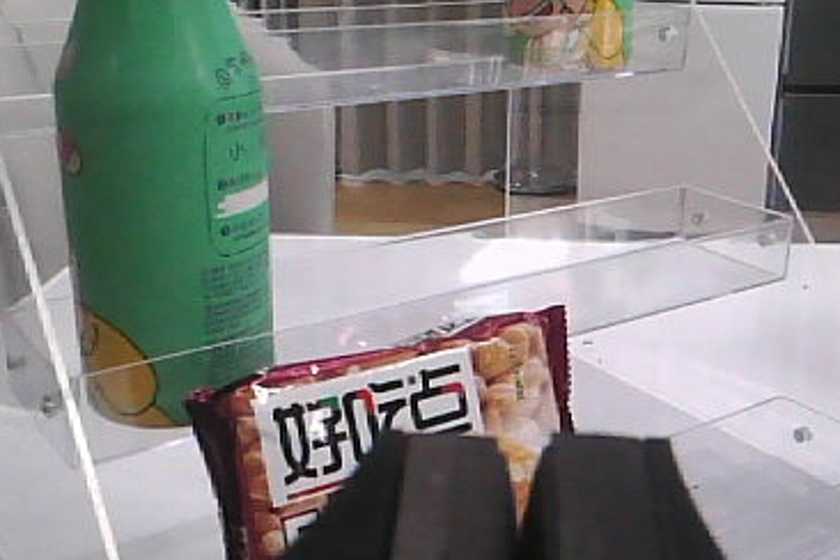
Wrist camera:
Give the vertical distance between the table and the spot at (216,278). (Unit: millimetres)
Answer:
153mm
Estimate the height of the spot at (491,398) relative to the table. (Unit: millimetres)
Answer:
106mm
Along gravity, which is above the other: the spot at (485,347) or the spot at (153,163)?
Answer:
the spot at (153,163)
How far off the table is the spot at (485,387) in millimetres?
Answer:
110mm
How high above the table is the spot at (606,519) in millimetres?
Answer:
222mm
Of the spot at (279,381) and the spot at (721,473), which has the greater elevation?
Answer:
the spot at (279,381)
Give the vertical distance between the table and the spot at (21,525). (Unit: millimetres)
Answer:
0mm
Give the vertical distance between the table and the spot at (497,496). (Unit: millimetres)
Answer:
220mm
